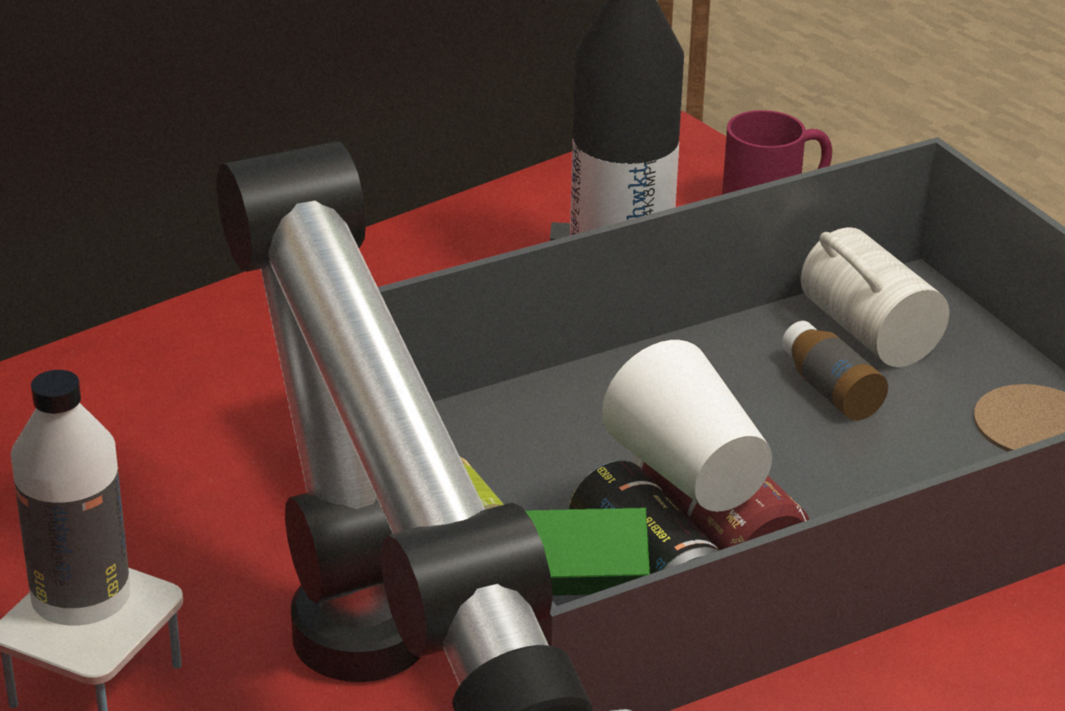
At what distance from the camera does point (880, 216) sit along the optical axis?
1.977m

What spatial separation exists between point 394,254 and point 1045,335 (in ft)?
1.860

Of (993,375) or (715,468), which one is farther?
(993,375)

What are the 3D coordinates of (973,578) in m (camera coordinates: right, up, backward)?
(0.315, -0.159, -1.636)

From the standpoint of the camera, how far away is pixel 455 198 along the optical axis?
6.920ft

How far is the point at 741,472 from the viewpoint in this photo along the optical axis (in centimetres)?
158.4

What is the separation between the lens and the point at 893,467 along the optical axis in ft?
5.814

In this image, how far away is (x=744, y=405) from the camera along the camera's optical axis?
1.838 m

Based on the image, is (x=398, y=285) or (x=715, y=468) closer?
(x=715, y=468)

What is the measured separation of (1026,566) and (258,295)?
69.8 cm

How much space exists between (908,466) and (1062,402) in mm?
159

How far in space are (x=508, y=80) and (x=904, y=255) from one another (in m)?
0.471

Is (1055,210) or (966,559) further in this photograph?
(1055,210)

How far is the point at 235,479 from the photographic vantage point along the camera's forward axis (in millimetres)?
1750

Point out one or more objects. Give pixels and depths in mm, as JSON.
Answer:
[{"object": "mug", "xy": [874, 296], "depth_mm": 1861}]

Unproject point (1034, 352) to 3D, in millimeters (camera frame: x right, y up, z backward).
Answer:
(419, 2, -1908)

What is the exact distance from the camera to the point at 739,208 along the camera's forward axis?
189.0 cm

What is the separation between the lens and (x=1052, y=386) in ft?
6.125
